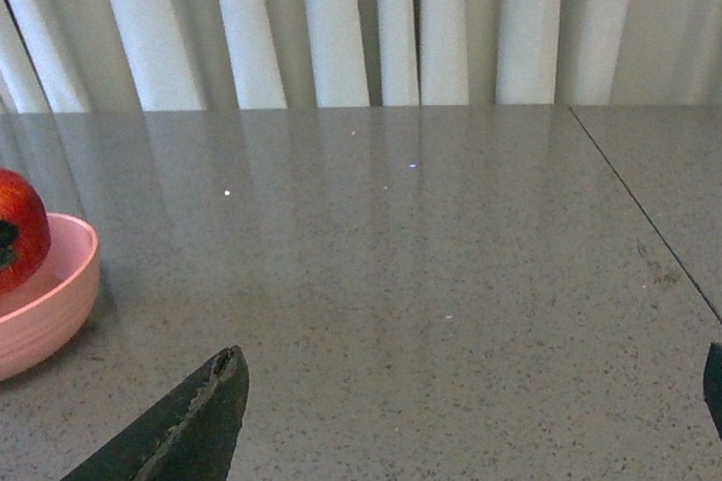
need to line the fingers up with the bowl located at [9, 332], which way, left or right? left
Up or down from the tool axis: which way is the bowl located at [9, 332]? down
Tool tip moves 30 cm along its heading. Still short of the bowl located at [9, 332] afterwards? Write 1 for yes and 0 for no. 0
